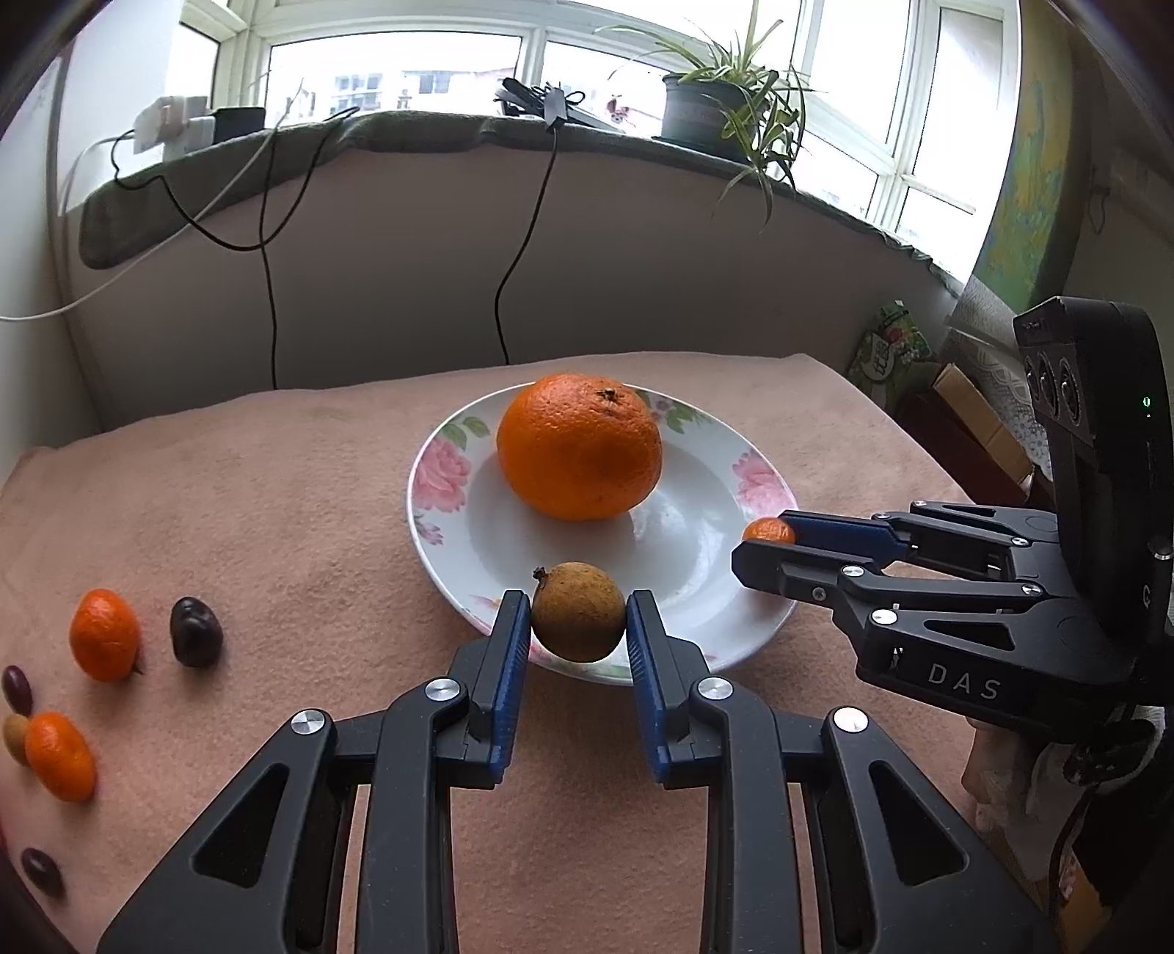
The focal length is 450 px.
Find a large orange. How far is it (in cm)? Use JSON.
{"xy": [580, 452], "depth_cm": 17.5}
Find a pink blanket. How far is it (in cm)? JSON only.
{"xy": [263, 505], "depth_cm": 18.8}
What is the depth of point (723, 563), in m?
0.20
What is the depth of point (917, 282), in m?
0.65
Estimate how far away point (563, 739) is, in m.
0.14
